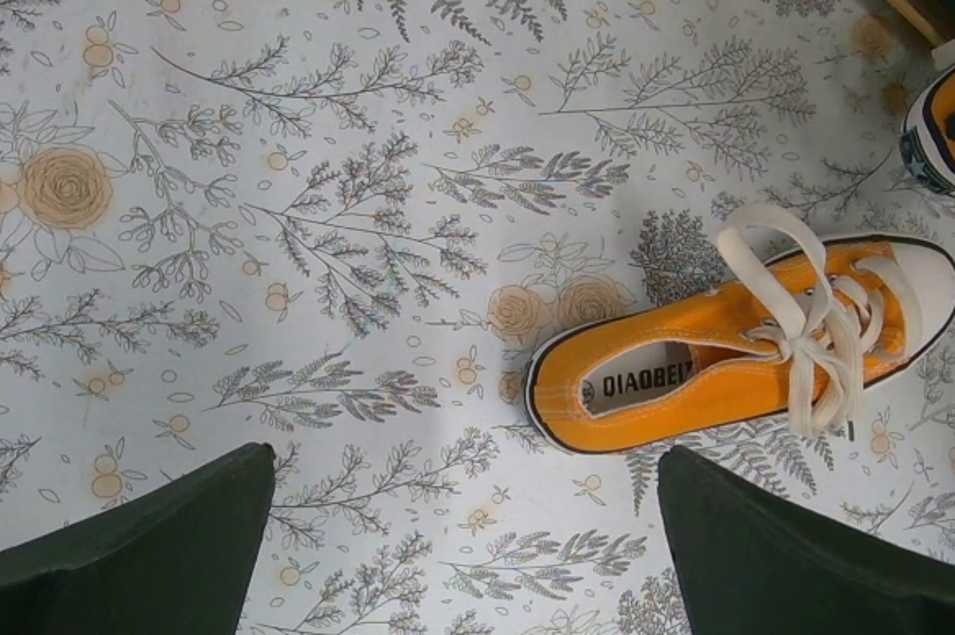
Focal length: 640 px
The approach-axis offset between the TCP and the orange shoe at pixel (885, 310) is 5.8 inches.
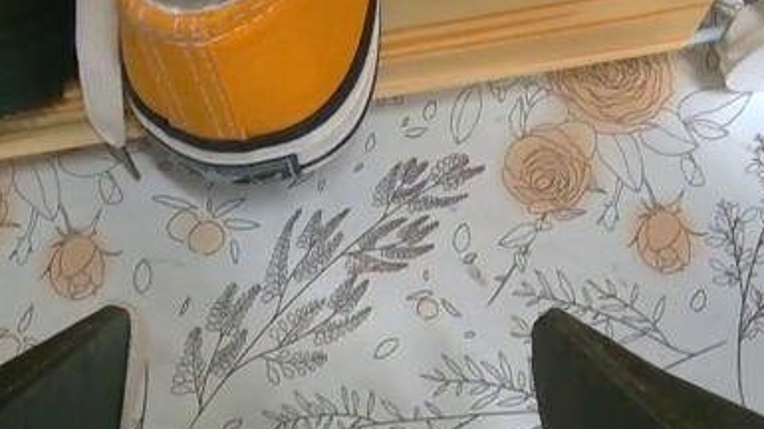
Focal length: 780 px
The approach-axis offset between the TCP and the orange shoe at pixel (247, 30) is 1.8 inches.
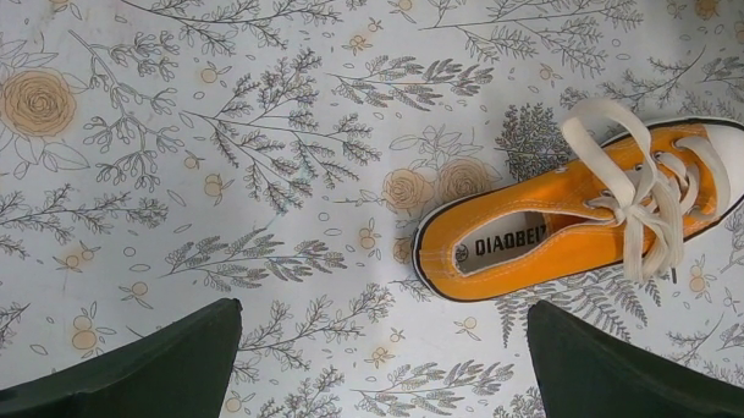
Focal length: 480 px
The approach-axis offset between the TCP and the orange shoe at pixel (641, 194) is 3.9 inches.
